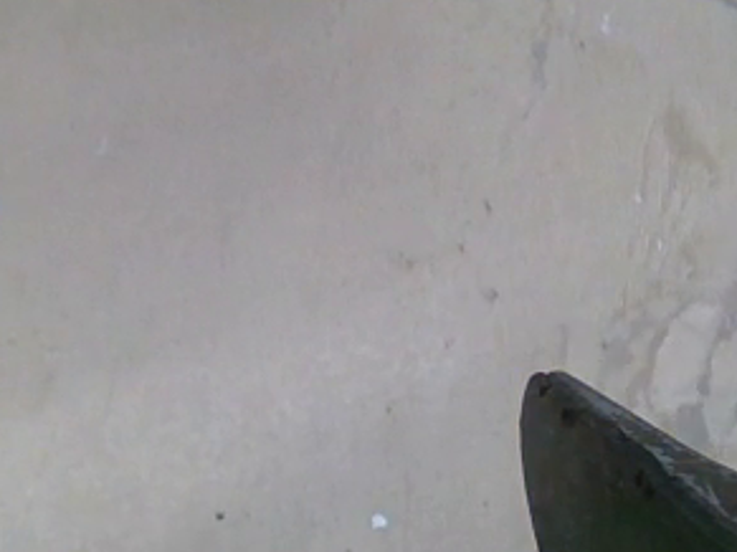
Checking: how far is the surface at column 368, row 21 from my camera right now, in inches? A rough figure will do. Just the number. 14
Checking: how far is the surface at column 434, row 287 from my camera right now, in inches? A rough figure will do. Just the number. 14
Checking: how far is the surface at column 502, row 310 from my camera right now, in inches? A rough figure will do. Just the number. 15
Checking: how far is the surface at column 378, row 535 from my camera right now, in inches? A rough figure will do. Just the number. 15
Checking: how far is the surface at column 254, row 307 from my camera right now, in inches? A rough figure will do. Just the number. 13
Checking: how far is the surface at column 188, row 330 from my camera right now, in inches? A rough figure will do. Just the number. 13
